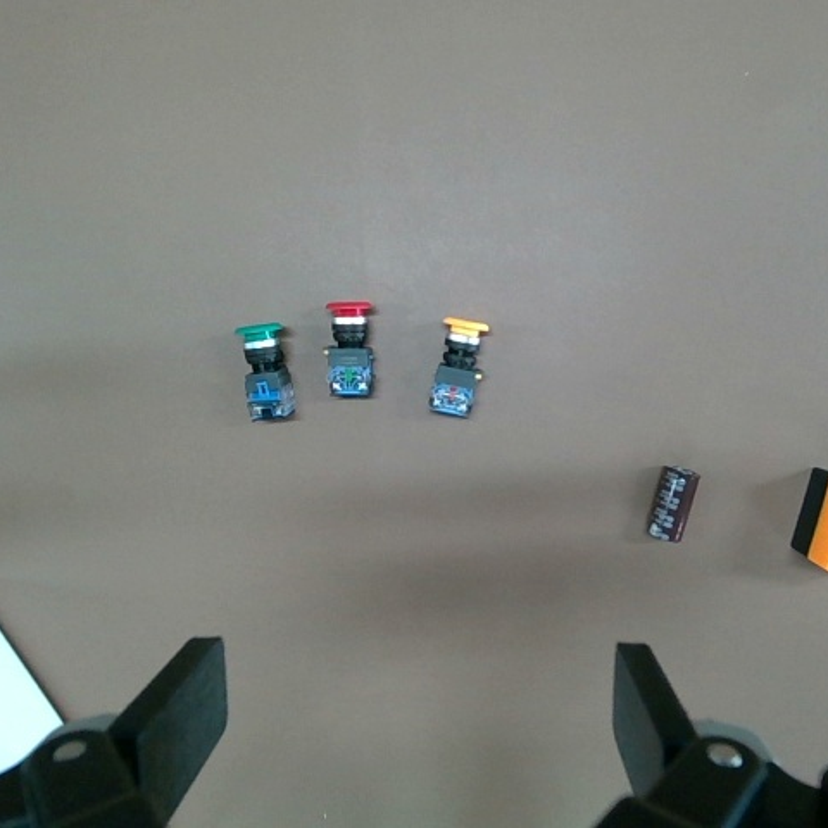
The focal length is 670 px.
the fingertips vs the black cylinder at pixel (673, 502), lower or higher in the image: lower
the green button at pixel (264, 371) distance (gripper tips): 43 centimetres
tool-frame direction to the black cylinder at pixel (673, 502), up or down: down
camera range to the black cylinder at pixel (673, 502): 56 centimetres
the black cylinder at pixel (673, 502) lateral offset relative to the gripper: 19 centimetres to the right
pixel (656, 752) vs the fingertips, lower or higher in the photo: lower
